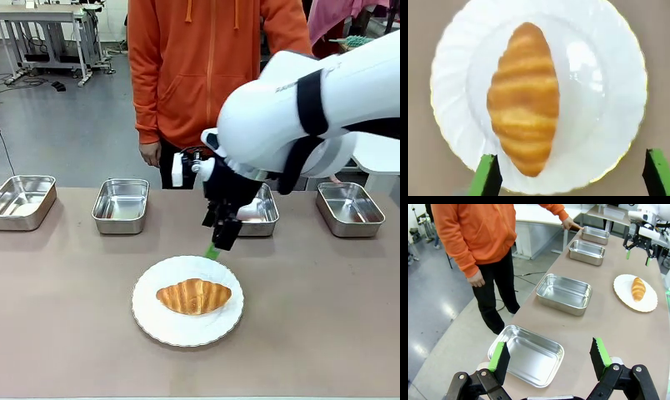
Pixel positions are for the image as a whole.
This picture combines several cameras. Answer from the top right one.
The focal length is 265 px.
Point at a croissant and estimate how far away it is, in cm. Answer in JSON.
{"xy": [523, 98], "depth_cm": 22.2}
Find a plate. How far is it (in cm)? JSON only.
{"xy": [616, 51], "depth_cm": 25.4}
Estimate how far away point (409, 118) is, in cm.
28.4
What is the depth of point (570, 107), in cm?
26.4
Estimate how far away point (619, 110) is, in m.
0.255
